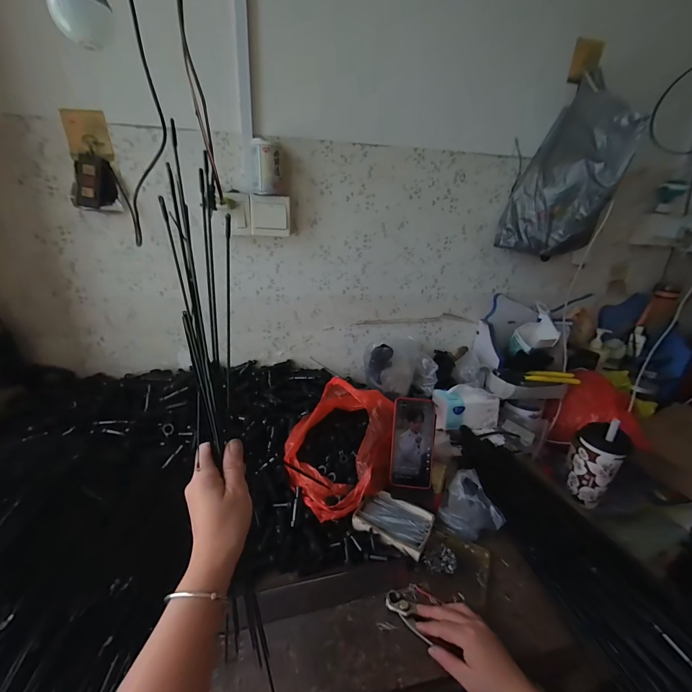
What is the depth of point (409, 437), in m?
0.626
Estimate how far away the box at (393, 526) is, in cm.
58.7
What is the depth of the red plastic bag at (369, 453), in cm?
67.1
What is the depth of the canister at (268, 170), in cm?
71.2
